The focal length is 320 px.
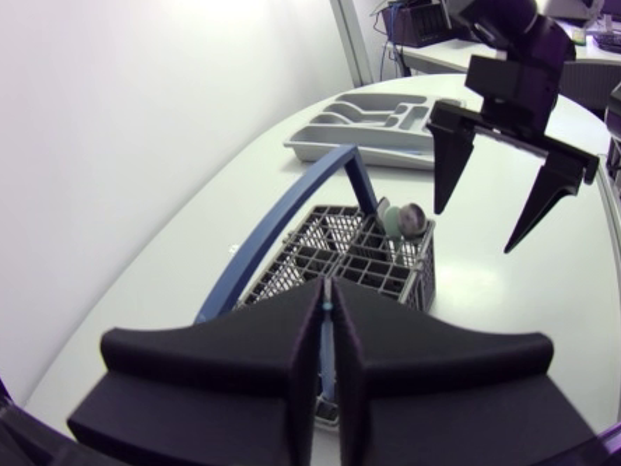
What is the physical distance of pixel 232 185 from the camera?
2.451ft

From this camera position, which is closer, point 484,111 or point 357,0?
point 484,111

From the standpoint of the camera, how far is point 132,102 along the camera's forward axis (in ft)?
1.962

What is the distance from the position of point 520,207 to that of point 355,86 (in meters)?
0.809

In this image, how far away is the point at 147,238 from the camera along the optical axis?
2.287 feet

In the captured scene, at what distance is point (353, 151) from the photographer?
10.76 inches

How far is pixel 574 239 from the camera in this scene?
0.332 metres

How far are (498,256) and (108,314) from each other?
0.700 m

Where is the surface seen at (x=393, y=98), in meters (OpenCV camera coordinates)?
(0.215, -0.347, 0.751)

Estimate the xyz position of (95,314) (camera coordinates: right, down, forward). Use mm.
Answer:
(-461, 185, 554)

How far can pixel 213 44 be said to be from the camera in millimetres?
744

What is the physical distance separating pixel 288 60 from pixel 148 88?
56.7cm

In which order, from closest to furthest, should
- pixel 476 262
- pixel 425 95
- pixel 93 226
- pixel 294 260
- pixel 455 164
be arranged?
pixel 455 164, pixel 294 260, pixel 476 262, pixel 93 226, pixel 425 95

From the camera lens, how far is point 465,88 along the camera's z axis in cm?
76.3

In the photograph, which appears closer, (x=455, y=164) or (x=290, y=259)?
(x=455, y=164)

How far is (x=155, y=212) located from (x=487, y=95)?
730 mm

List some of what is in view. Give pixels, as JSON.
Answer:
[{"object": "grey drawer tray", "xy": [361, 121]}]

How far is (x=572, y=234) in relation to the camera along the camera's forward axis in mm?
339
